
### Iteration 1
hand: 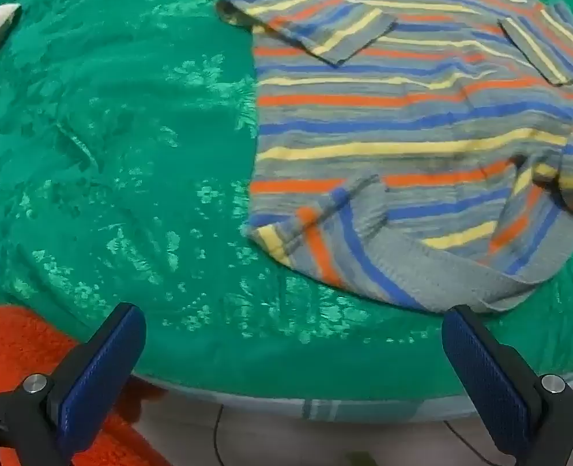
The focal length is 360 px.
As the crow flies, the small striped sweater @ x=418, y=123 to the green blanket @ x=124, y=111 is 27.1 cm.

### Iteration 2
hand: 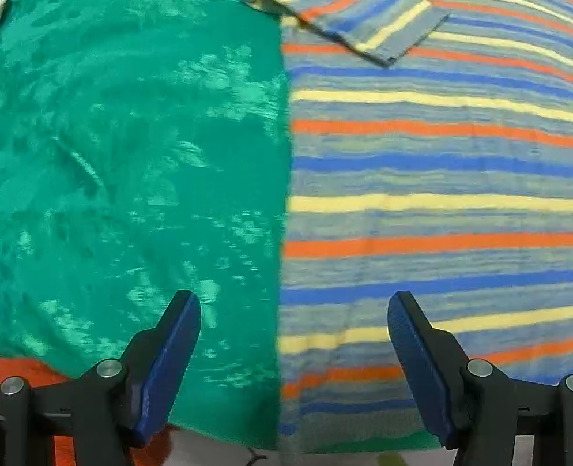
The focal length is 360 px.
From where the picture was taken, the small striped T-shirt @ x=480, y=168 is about 21.2 cm away.
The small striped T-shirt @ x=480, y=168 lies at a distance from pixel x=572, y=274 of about 10.5 cm.
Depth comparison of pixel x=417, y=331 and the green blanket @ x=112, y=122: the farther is the green blanket @ x=112, y=122.
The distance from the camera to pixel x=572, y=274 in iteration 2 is 18.8 cm.
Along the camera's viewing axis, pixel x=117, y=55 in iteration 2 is 27.9 cm out.
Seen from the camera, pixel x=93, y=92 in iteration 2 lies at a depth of 26.8 cm.
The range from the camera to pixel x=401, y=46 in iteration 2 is 24.9 cm.
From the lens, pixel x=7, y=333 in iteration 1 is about 18.8 cm away.
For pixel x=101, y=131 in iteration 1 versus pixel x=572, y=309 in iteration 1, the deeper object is pixel x=101, y=131 in iteration 1.
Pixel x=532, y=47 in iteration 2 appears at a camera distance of 24.1 cm.
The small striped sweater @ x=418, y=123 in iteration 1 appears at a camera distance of 27.3 cm.
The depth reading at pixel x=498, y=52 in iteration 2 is 24.2 cm.
